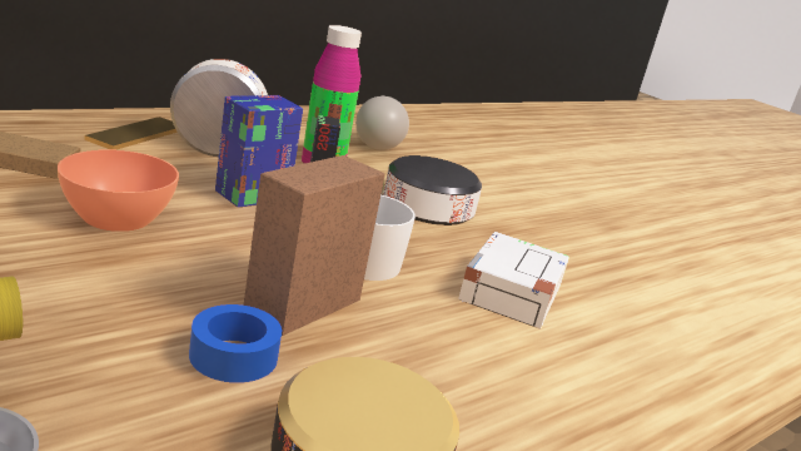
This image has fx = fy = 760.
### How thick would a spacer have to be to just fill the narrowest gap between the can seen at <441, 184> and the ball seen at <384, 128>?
0.08 m.

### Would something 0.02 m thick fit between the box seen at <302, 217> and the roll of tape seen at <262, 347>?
No.

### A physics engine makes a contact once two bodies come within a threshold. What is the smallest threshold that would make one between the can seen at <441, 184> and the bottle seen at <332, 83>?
0.06 m.

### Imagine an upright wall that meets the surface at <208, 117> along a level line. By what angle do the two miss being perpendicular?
90°.

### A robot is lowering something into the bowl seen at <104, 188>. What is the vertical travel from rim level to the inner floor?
0.03 m.

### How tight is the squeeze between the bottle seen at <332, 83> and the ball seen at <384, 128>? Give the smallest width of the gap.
0.04 m.

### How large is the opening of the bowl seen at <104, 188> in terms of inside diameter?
0.08 m.

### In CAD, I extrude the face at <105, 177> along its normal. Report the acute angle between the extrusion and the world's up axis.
64°.

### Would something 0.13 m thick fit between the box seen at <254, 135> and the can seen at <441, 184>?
No.

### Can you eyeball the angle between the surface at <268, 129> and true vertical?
0°.

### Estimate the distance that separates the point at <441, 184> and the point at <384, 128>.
0.16 m.

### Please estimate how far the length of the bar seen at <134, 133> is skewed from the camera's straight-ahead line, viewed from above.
19°.

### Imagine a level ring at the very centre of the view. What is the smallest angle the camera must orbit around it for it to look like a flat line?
23°.

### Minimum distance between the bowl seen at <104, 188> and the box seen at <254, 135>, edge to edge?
0.05 m.

